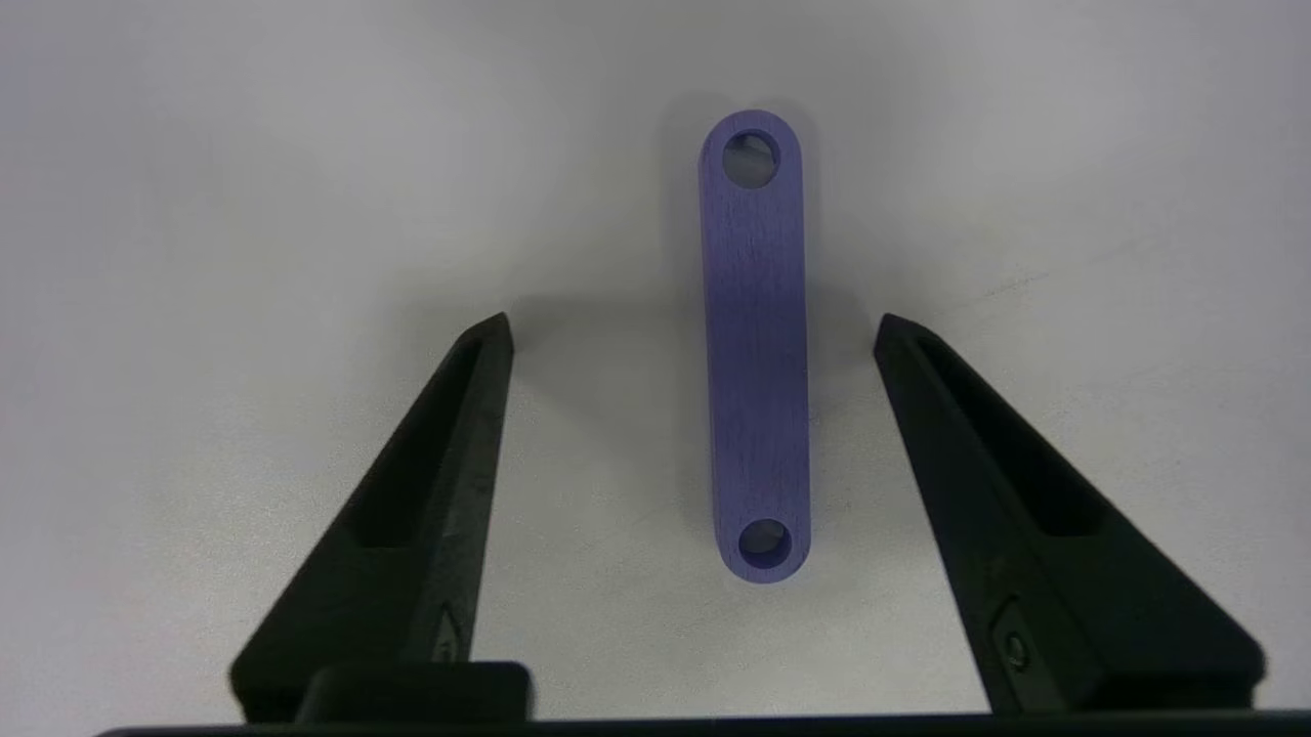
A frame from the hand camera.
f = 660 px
How long is the short purple bar at pixel 757,349, measured along its longest visible side (inches)?
I make the short purple bar at pixel 757,349 about 3in.

